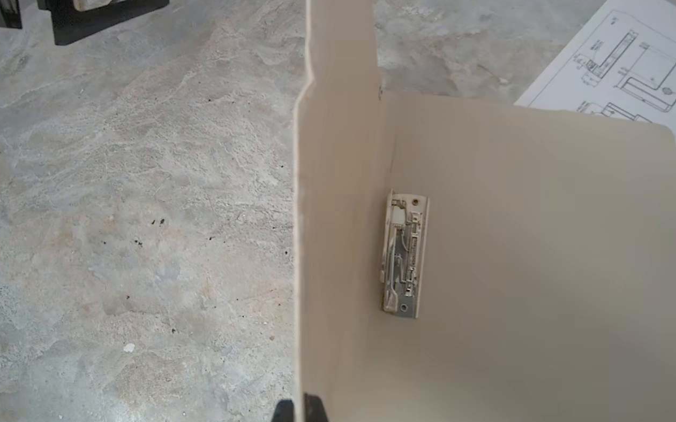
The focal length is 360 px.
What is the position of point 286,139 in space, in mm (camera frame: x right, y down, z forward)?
(-54, -65, 353)

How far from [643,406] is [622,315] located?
5.0 centimetres

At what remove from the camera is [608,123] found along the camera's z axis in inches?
13.46

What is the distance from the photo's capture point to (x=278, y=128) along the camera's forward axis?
358 mm

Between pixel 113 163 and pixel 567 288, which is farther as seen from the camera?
pixel 113 163

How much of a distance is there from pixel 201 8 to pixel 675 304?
51.2cm

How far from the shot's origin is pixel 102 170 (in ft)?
1.115

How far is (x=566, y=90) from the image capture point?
0.373m

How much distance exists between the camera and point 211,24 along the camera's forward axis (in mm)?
415

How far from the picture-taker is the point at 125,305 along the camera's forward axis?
0.290 metres

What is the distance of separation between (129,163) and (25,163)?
115mm

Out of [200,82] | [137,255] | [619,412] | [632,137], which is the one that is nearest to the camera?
[619,412]

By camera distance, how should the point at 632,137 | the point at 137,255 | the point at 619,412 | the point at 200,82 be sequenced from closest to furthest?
the point at 619,412
the point at 137,255
the point at 632,137
the point at 200,82

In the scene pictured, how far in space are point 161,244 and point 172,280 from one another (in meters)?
0.034

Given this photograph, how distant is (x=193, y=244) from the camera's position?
0.311m

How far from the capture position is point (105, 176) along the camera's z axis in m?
0.337

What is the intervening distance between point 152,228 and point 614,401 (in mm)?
363

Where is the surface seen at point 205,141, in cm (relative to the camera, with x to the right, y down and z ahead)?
(-13.6, -6.5, 35.2)

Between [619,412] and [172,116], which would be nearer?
[619,412]

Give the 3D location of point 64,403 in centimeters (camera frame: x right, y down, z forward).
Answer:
(-21.6, 14.2, 26.1)

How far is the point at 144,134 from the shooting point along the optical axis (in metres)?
0.356

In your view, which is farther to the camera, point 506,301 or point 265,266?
point 265,266

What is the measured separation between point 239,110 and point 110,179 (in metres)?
0.143
